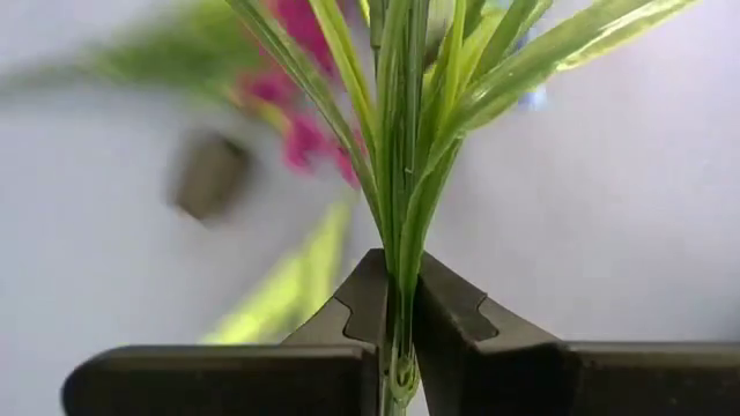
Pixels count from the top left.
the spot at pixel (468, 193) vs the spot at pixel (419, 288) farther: the spot at pixel (468, 193)
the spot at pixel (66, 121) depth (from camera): 10 in
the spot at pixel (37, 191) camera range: 10 in
